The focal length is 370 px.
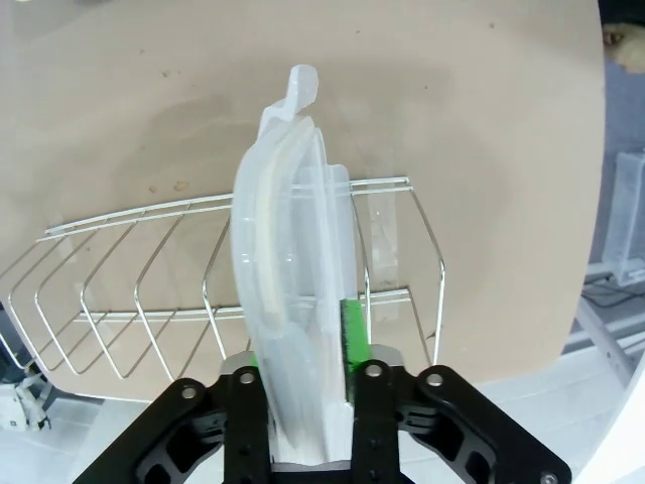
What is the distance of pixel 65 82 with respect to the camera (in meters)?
0.210

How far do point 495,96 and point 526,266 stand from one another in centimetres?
13.0

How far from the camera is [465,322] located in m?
0.275

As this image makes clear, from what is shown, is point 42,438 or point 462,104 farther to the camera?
point 42,438

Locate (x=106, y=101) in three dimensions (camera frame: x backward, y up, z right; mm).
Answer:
(-217, 107, -160)

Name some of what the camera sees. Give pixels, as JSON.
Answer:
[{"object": "clear lid", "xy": [288, 303]}, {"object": "wire rack", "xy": [137, 293]}]

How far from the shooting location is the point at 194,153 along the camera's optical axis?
0.232 metres

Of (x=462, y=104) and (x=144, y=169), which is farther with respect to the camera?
(x=144, y=169)

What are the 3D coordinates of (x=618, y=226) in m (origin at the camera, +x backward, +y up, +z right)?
(-1.170, 0.090, 1.206)

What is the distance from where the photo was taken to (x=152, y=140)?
22.9 centimetres

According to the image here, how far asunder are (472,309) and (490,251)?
5.0 centimetres

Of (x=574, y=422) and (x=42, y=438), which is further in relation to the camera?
(x=42, y=438)

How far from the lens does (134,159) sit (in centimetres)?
23.5

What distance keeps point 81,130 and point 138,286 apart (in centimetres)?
13.4

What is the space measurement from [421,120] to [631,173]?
1.402 metres

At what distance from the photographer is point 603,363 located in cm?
137.0

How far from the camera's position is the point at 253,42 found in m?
0.202

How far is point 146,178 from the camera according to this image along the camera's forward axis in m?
0.241
